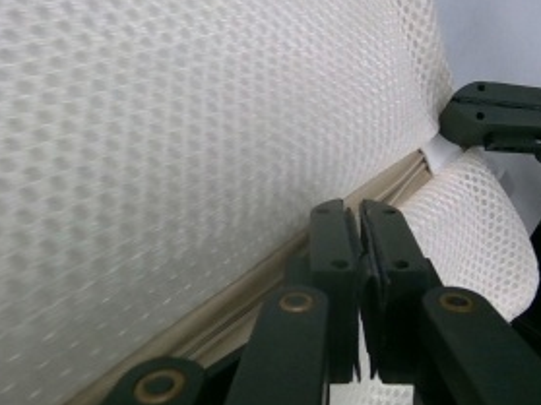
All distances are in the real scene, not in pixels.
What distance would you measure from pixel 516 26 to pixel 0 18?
0.261 meters

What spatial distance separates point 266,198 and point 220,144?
20mm

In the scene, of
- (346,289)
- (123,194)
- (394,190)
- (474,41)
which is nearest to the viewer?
(346,289)

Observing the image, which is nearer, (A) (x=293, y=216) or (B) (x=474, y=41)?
(A) (x=293, y=216)

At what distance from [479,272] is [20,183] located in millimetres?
154

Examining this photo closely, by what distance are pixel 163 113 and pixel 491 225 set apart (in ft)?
0.438

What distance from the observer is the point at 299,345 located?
0.197 ft

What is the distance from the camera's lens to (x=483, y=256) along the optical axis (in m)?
0.161

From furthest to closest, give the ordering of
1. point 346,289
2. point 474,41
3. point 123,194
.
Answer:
point 474,41
point 123,194
point 346,289

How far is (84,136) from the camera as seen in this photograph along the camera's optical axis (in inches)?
3.77

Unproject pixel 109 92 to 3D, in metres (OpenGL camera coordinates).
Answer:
(-0.036, 0.025, -0.100)

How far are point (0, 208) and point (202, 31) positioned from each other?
64 millimetres

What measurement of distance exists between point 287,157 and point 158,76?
41 millimetres

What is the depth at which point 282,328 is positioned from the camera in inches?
2.52

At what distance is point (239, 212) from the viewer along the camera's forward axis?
0.384 ft

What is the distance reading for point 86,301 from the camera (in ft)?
0.278

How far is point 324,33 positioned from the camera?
139 millimetres

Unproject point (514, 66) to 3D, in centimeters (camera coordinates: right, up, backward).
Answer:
(14.4, 8.0, -23.4)

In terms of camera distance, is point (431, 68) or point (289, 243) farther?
point (431, 68)

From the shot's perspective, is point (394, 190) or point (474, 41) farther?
point (474, 41)

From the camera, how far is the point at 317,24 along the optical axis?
0.451 feet

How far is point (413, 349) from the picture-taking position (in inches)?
3.00

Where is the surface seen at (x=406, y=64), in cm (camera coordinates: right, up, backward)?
(5.3, 5.3, -15.9)
